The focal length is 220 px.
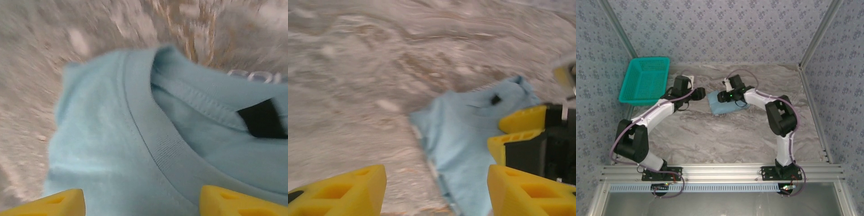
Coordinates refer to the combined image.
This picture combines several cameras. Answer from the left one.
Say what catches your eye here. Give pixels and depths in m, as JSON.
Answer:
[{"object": "collar", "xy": [161, 142], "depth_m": 0.118}, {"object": "dark label", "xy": [263, 119], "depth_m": 0.112}]

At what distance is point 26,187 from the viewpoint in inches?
7.20

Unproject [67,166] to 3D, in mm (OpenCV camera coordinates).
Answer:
(-50, 38, 141)

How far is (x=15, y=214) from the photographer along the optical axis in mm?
69

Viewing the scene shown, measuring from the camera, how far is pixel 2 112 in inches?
8.28

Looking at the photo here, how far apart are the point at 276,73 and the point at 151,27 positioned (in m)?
0.09

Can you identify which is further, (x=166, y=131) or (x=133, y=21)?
(x=133, y=21)

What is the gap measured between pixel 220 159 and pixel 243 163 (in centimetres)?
1.1

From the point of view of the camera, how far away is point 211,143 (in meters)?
0.12

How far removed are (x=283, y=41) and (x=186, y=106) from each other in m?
0.08

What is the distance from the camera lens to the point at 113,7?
7.42 inches

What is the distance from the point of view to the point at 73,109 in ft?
0.47

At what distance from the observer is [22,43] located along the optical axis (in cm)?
21.9

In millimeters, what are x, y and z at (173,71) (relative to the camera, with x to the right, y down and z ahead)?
(17, -22, 134)

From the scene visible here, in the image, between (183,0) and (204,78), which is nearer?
(204,78)

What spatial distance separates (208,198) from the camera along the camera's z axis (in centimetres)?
8.3

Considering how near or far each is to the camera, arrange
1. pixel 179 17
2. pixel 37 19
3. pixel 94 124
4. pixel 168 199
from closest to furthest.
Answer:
1. pixel 168 199
2. pixel 94 124
3. pixel 179 17
4. pixel 37 19

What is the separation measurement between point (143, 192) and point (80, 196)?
0.04 metres
